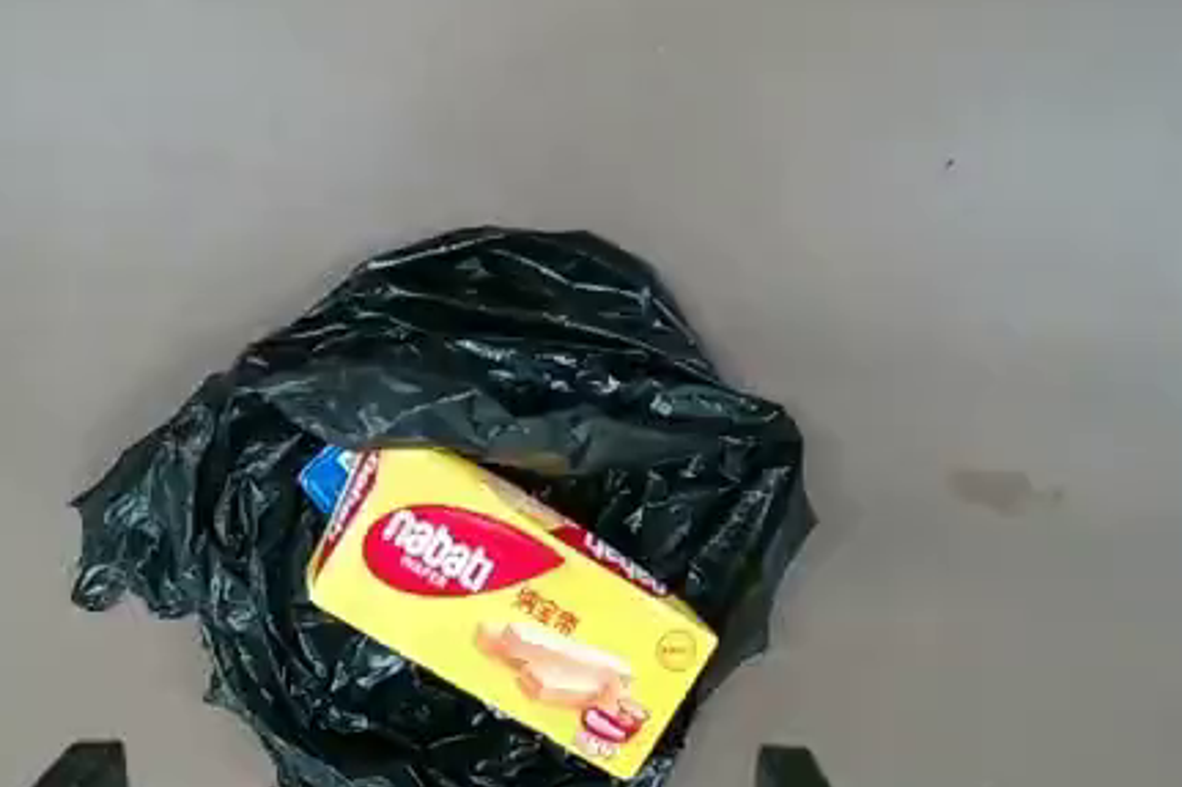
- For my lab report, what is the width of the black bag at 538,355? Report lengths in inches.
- The black bag at 538,355 measures 12.9 inches across.
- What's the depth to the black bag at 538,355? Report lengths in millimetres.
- Seen from the camera, the black bag at 538,355 lies at a depth of 571 millimetres.
